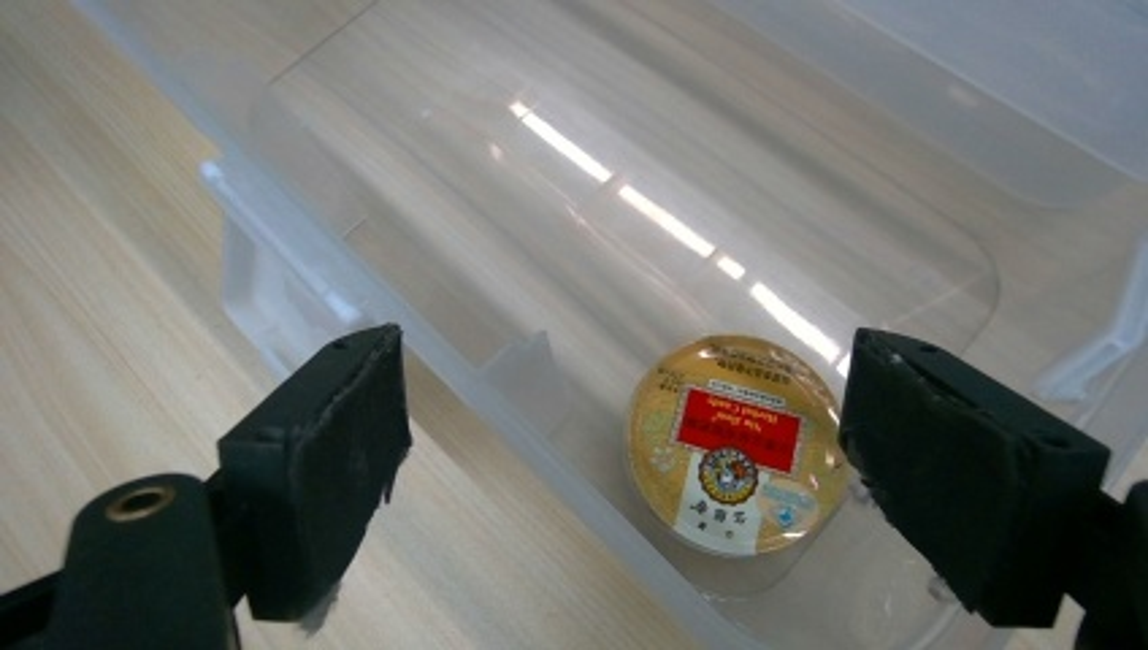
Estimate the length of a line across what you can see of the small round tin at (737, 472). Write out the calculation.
Actual span ≈ 6.8 cm
Edge pixels: (737, 337), (737, 556)
Apparent span = 556 − 337 = 219 px
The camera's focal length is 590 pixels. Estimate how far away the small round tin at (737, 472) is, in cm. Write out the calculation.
Distance from the camera = focal length × actual span ÷ apparent span = 590 × 6.8 ÷ 219 = 18.3 cm
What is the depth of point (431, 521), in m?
0.208
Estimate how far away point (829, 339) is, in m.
0.222
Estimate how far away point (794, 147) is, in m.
0.251
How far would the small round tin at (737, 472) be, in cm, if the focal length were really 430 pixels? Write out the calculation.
Distance from the camera = focal length × actual span ÷ apparent span = 430 × 6.8 ÷ 219 = 13.4 cm
